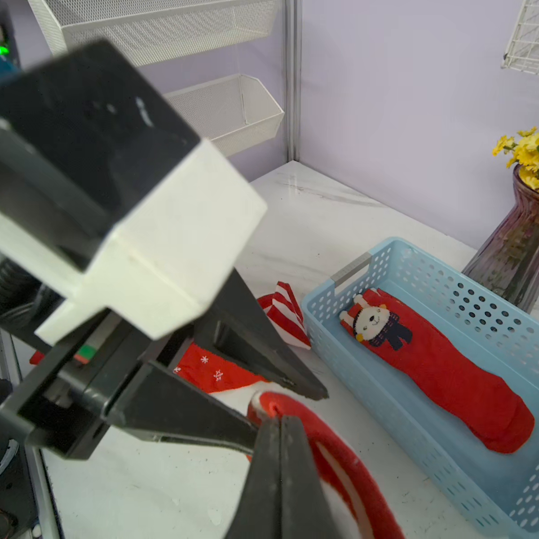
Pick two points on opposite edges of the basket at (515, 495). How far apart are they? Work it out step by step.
Real size ~ 22.1 cm
Edges: (408, 454), (505, 301)
Size in the image = sqrt((505 - 408)**2 + (454 - 301)**2) = 181 px
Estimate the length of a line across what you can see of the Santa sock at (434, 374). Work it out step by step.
Real size ~ 7.4 cm
Edges: (422, 390), (456, 349)
Size in the image = sqrt((456 - 422)**2 + (390 - 349)**2) = 53 px
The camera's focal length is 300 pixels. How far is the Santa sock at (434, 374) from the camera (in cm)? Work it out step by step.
Depth = focal length * real size / size in the image = 300 * 7.4 / 53 = 41.9 cm
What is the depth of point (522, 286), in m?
0.402
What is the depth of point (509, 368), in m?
0.413
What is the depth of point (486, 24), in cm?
45.1
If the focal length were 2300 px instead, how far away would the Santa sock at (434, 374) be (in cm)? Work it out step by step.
Depth = focal length * real size / size in the image = 2300 * 7.4 / 53 = 321.1 cm
